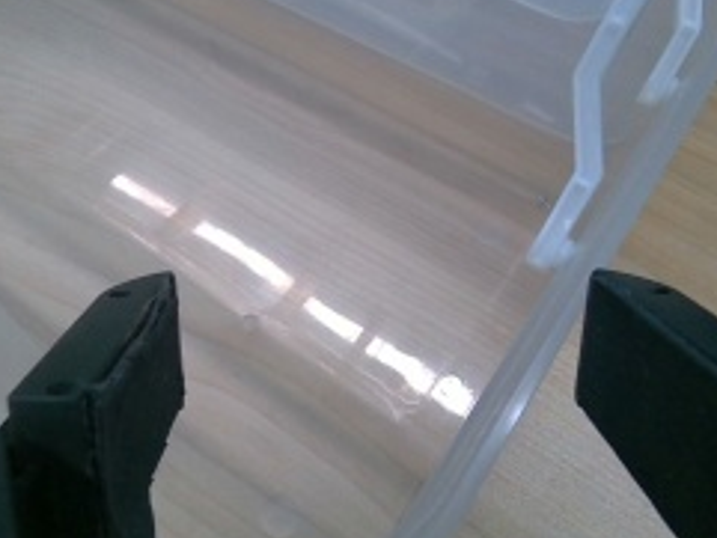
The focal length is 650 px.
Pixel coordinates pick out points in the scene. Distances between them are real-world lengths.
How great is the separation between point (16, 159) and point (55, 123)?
2.2 centimetres

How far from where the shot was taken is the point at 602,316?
0.093 meters

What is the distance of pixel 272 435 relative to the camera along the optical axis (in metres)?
0.191

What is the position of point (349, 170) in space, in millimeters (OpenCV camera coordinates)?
(-4, -38, 248)

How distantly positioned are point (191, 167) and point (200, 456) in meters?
0.112

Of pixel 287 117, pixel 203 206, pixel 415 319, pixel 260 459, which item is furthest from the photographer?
pixel 287 117

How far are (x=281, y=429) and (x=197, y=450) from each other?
0.082ft

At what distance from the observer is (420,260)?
0.749 feet

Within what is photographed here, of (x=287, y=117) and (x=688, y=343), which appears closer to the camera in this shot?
(x=688, y=343)

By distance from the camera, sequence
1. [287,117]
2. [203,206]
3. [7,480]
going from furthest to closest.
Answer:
[287,117] → [203,206] → [7,480]

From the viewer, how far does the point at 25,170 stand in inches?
9.44

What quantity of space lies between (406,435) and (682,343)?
4.94 inches

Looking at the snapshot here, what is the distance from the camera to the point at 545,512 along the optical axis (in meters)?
0.184

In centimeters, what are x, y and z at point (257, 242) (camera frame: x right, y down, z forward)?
(-3.6, -0.9, 22.8)

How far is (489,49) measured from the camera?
286mm

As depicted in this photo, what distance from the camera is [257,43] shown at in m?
0.286

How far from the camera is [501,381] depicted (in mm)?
205

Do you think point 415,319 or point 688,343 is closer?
point 688,343

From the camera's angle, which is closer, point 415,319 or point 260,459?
point 260,459

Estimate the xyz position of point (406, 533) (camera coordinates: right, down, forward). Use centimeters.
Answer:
(1.3, 7.3, 17.9)

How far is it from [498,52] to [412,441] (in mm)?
179

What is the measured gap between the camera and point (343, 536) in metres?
0.178
